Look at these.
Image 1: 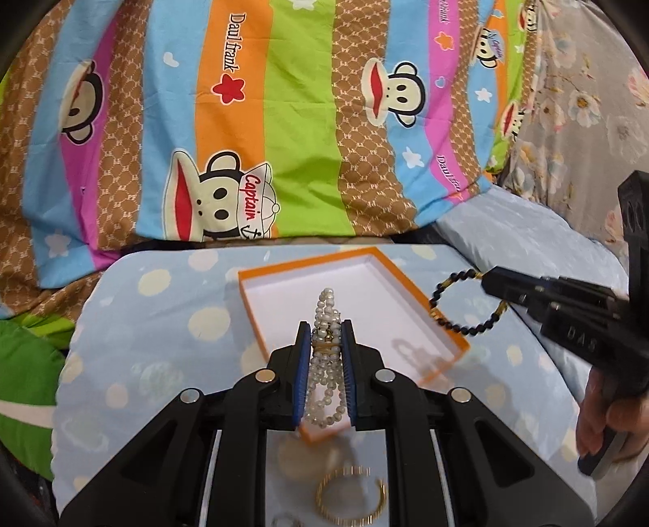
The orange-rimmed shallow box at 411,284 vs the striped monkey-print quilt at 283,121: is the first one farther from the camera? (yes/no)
no
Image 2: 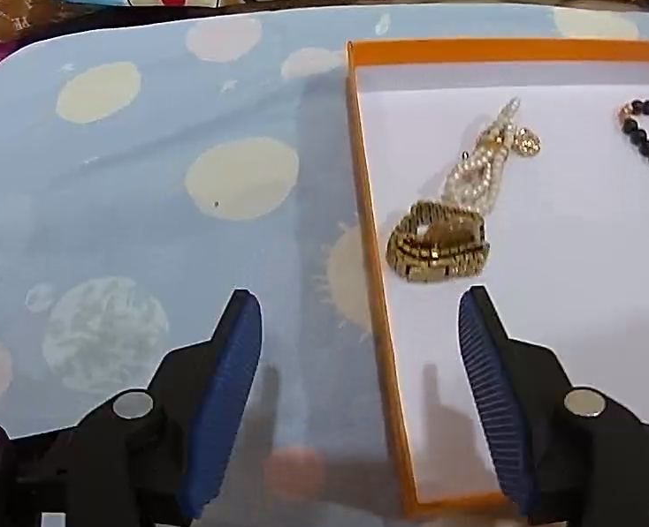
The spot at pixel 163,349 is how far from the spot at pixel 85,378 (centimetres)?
3.2 centimeters
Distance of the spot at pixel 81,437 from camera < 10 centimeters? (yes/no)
yes
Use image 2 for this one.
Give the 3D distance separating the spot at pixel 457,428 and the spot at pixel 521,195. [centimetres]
10.8 centimeters
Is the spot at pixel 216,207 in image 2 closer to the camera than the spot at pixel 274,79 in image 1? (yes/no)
yes
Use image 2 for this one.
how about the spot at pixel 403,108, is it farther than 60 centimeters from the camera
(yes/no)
no
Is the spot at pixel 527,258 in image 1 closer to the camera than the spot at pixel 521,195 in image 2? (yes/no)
no
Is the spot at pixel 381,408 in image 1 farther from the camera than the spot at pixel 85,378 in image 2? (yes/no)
no
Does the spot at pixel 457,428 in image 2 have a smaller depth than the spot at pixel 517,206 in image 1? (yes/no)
yes
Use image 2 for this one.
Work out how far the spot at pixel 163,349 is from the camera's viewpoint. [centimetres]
19.1 centimeters
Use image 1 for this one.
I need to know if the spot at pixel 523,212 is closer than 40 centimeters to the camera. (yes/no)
no
